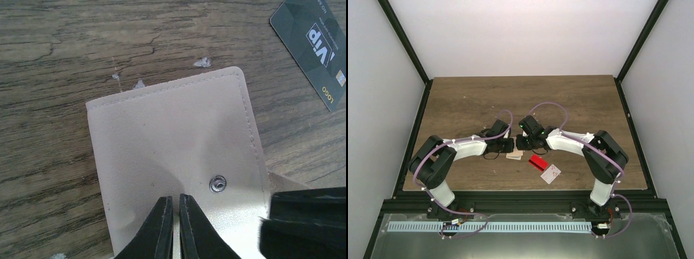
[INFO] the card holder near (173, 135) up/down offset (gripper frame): up by 31 mm
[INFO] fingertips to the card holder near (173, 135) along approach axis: 11 mm
